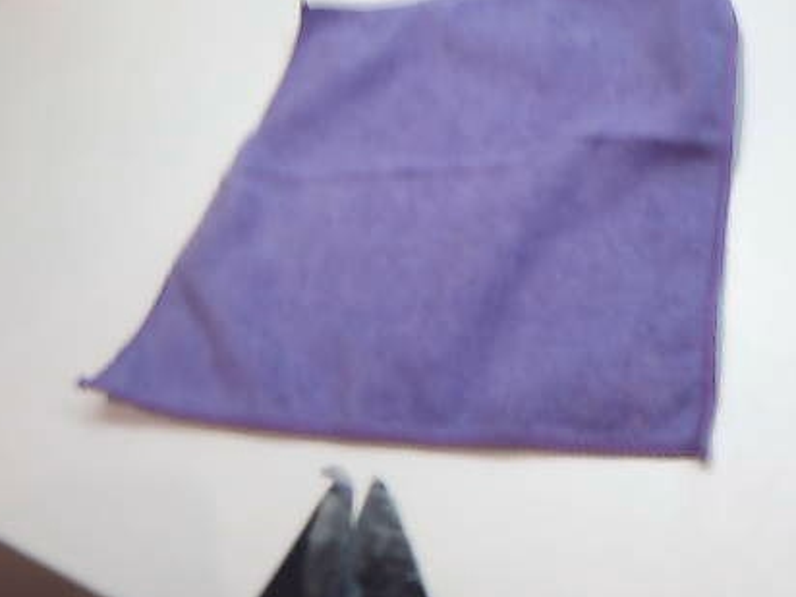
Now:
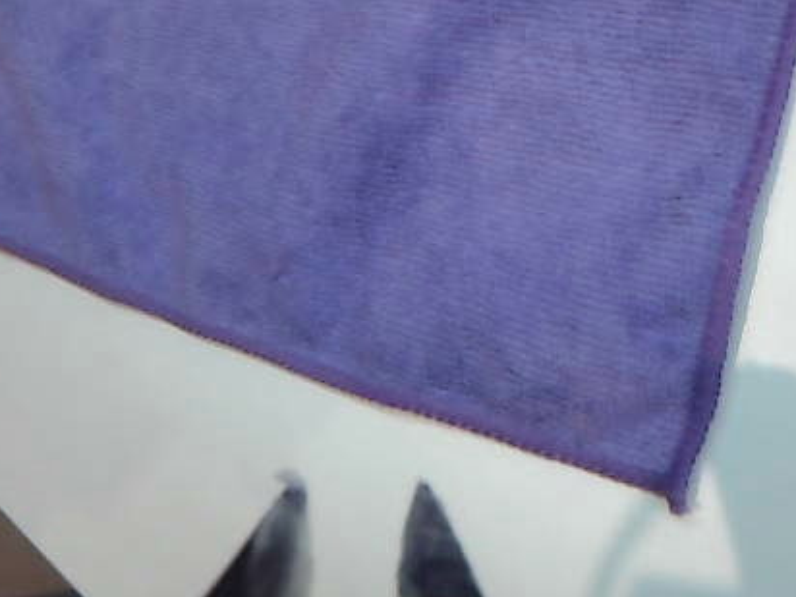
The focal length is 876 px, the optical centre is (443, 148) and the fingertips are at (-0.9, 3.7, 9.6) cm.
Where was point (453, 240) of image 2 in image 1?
[540, 345]
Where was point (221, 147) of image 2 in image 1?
[370, 323]
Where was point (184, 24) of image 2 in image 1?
[342, 260]
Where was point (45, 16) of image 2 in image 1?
[236, 265]
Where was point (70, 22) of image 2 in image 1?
[255, 267]
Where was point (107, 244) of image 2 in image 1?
[276, 393]
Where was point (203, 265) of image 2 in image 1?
[360, 389]
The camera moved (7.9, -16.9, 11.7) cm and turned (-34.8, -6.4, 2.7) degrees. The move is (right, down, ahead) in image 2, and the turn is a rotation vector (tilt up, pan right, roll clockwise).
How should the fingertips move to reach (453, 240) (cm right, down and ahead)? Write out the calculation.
Match in image 1: (540, 345)
Lens distortion: small
With the camera's turn undone = (540, 345) rotated by (34.8, 6.4, -2.7) degrees = (649, -218)
Parallax in y = -218 - 240 = -458 px
Pixels from centre = -218 - 148 = -366 px
Depth = (focal length * move down - pixels from centre * move ahead) / parallax = (876 * (-16.9) - (-366) * 11.7) / (-458) = (-14804.4 - (-4282.2)) / (-458) = -10522.2 / (-458) = 23.0 cm
Right of the camera = (x - centre x) * depth / focal length = (453 - 443) * 23.0 / 876 = 0.3 cm
Down from the camera = (y - centre y) * depth / focal length = (240 - 148) * 23.0 / 876 = 2.4 cm
Offset = (right, down, depth) - fingertips = (0.3, 2.4, 23.0) - (-0.9, 3.7, 9.6) = (1.2, -1.3, 13.4) cm
Between the fingers? no
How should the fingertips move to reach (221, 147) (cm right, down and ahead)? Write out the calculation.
Match in image 1: (370, 323)
Lens distortion: small
With the camera's turn undone = (370, 323) rotated by (34.8, 6.4, -2.7) degrees = (465, -232)
Parallax in y = -232 - 147 = -379 px
Pixels from centre = -232 - 148 = -380 px
Depth = (focal length * move down - pixels from centre * move ahead) / parallax = (876 * (-16.9) - (-380) * 11.7) / (-379) = (-14804.4 - (-4446)) / (-379) = -10358.4 / (-379) = 27.3 cm
Right of the camera = (x - centre x) * depth / focal length = (221 - 443) * 27.3 / 876 = -6.9 cm
Down from the camera = (y - centre y) * depth / focal length = (147 - 148) * 27.3 / 876 = 0.0 cm
Offset = (right, down, depth) - fingertips = (-6.9, 0.0, 27.3) - (-0.9, 3.7, 9.6) = (-6.0, -3.7, 17.7) cm
Between the fingers? no
